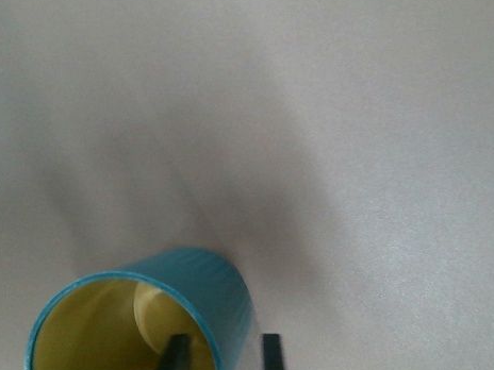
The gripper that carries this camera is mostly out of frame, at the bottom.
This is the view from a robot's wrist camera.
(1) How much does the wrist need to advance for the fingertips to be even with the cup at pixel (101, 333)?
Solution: about 3.6 cm
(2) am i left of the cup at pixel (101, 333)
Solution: no
